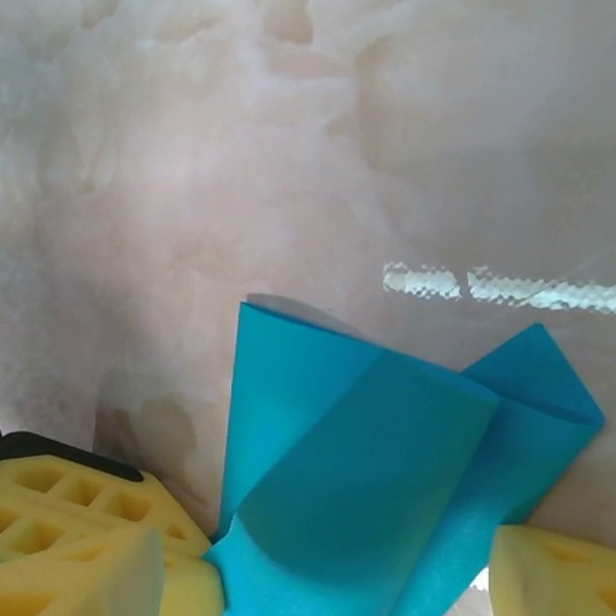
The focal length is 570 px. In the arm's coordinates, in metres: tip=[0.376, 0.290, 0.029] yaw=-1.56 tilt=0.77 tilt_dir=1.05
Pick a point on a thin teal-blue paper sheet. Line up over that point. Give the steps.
Thin teal-blue paper sheet: at (376, 467)
Where the gripper would land: (376, 524)
Error right in the picture ~ 0.000 m
Error up in the picture ~ 0.010 m
Picture right, in the arm's axes = (cos(yaw), sin(yaw)) = (cos(-1.56), sin(-1.56)) = (0.011, -1.000)
Picture up, in the arm's axes = (-sin(yaw), cos(yaw)) = (1.000, 0.011)
Move = error right * picture right + error up * picture up = 0.000 * (0.011, -1.000) + 0.010 * (1.000, 0.011) = (0.010, 0.000) m
Target = tip + move = (0.376, 0.290) + (0.010, 0.000) = (0.386, 0.290) m
Length of the move = sqrt(0.010**2 + 0.000**2) = 0.010 m
Lined up before moving (within 0.02 m)? 0.010 < 0.02, so yes
